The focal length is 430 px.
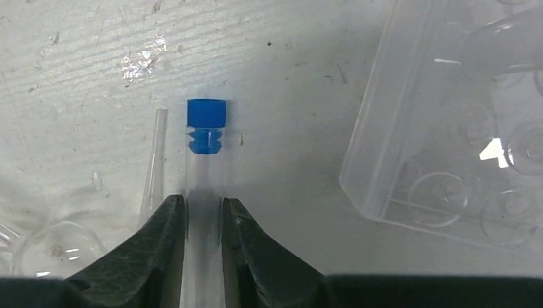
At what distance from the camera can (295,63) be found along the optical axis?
0.141 m

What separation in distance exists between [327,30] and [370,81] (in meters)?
0.021

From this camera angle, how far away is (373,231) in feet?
0.501

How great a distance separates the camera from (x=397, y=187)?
150 mm

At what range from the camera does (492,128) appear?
0.147 m

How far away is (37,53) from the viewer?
13.8cm

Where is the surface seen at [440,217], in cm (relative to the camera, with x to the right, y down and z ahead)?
(5.6, 2.1, 15.2)

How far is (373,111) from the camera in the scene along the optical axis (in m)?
0.145

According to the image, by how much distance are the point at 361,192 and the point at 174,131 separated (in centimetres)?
6.7

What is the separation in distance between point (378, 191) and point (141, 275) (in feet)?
0.309

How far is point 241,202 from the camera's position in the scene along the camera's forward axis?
13.7 centimetres

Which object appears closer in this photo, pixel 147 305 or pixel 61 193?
pixel 147 305

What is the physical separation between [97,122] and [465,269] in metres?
0.136

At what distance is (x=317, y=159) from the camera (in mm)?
148

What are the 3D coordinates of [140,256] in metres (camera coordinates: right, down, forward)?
(-0.027, 0.022, 0.087)

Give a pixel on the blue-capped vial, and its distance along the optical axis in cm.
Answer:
(204,163), 14.7 cm
